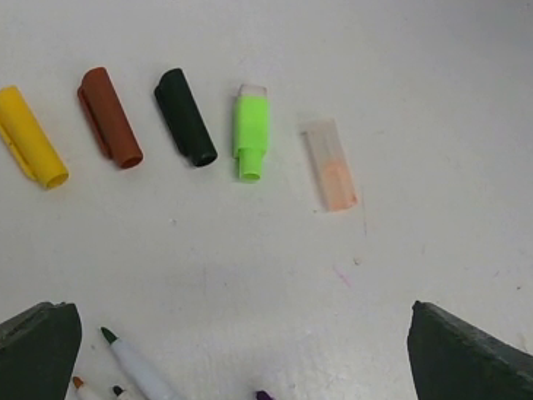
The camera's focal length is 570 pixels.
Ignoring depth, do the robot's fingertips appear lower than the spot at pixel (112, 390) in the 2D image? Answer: No.
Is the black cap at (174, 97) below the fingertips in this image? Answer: No.
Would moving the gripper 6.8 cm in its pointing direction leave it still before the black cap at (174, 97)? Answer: yes
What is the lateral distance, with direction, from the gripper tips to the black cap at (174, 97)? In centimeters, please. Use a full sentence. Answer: Measured sideways from the fingers, the position of the black cap at (174, 97) is 2.8 cm to the left.
